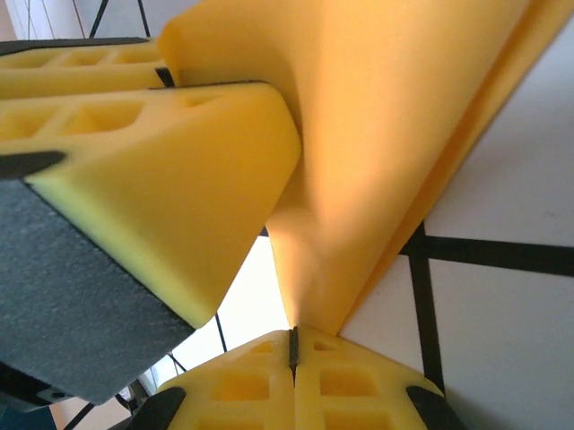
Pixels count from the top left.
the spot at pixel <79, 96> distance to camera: 5.6 cm
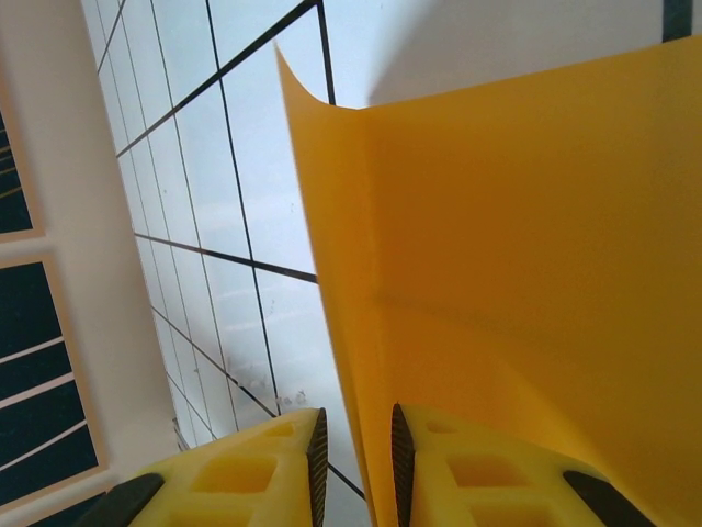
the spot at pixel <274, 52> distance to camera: 17.1 cm
